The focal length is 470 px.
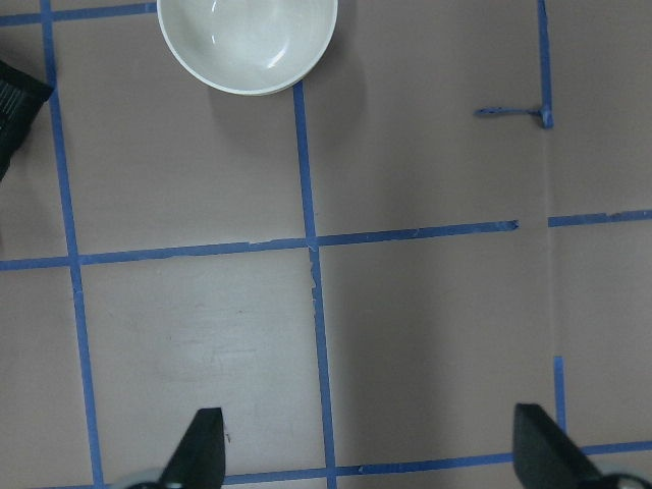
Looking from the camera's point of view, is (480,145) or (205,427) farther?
(480,145)

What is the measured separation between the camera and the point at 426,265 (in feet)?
1.556

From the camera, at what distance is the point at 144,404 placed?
482 mm

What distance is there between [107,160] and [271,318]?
22.6 centimetres

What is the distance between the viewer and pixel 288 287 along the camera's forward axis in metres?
0.476

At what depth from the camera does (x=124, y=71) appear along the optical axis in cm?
46.2

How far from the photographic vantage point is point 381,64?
18.21 inches

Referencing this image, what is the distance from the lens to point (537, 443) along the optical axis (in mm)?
128

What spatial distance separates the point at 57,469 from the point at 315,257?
0.347 meters

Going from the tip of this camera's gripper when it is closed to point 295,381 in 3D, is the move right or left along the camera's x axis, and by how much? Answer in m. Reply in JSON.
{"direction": "left", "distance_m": 0.047}

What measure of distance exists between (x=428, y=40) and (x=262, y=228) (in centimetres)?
24.7

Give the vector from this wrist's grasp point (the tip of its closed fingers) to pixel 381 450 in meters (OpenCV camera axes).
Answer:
(0.041, 0.155, 0.326)

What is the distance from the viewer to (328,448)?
48.6 centimetres

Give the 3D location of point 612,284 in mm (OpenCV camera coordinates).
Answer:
(285, 42, 475)

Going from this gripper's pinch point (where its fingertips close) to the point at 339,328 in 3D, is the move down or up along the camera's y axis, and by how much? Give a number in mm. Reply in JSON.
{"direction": "down", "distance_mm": 28}

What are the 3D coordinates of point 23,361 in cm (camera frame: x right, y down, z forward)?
(-31.3, 12.0, 47.9)

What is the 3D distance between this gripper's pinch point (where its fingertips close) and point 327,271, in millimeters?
316

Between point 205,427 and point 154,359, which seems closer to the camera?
point 205,427

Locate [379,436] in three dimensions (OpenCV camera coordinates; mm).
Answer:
(50, 199, 485)

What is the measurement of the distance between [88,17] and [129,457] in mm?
444

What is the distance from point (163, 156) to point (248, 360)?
22.1cm

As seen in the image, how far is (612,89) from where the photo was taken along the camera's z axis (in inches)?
18.29

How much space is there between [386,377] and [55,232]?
0.364 metres

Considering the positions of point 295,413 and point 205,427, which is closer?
point 205,427

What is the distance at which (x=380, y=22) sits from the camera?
460 millimetres
